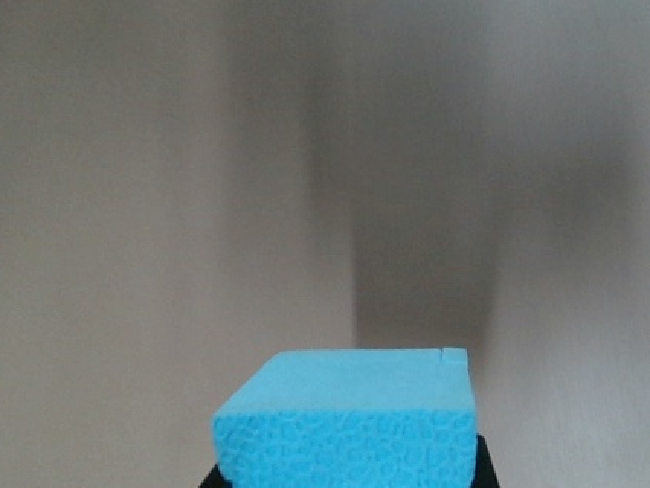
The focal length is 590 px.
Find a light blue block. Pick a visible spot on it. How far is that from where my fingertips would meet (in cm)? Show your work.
Where the fingertips would meet: pixel (358, 459), depth ≈ 16.4 cm
Light blue block: pixel (344, 447), depth ≈ 12.8 cm
Forward = object depth − fingertip depth = 12.8 − 16.4 = -3.6 cm
Right of the fingertips ≈ -0.1 cm
Down from the fingertips ≈ -1.6 cm
Straight-line distance = √(forward² + right² + down²) = √((-3.6)² + (-0.1)² + (-1.6)²) = 3.9 cm
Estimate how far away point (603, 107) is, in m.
0.258
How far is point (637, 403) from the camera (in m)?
0.254
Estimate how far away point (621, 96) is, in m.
0.256
